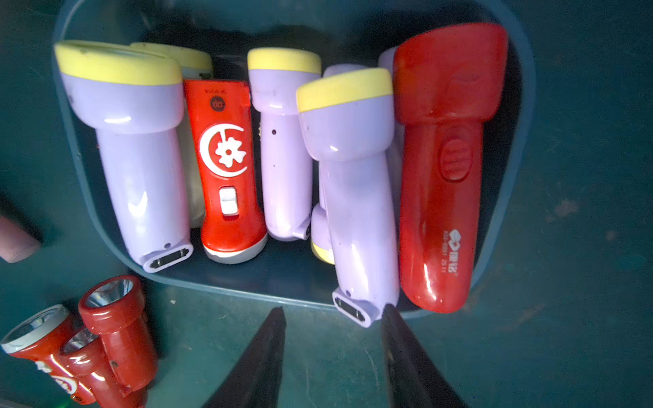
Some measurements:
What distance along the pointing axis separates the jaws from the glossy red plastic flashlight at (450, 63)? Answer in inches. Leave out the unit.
1.5
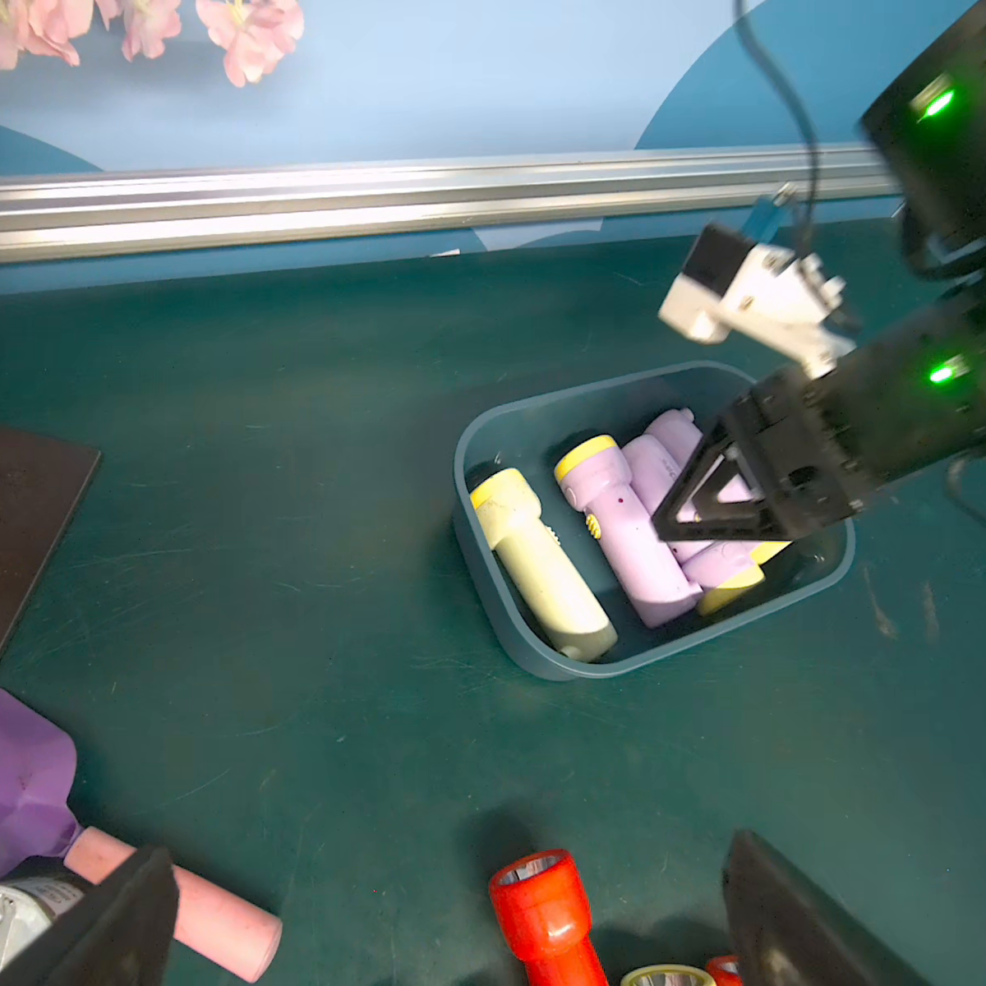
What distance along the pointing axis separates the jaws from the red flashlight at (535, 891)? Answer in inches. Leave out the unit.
3.7
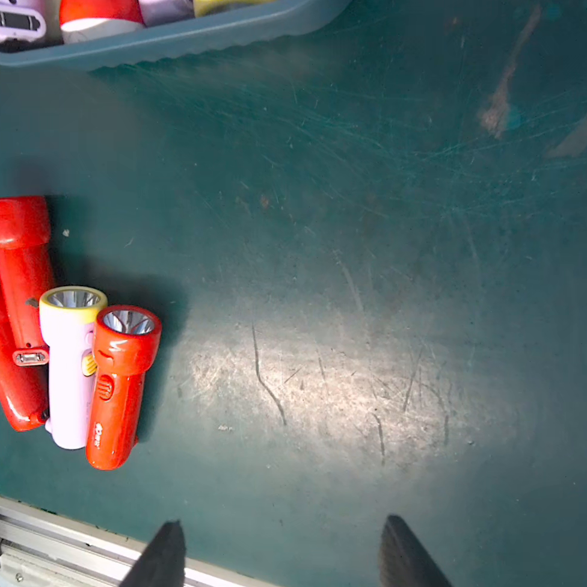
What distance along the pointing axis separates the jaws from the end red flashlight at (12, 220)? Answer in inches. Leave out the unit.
8.8
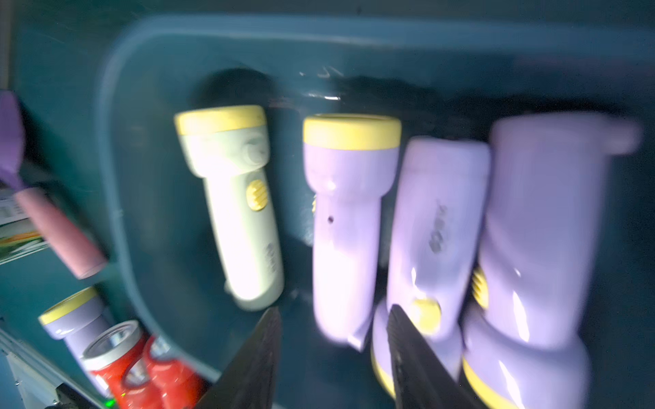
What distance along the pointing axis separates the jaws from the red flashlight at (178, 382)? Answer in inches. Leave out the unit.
2.1
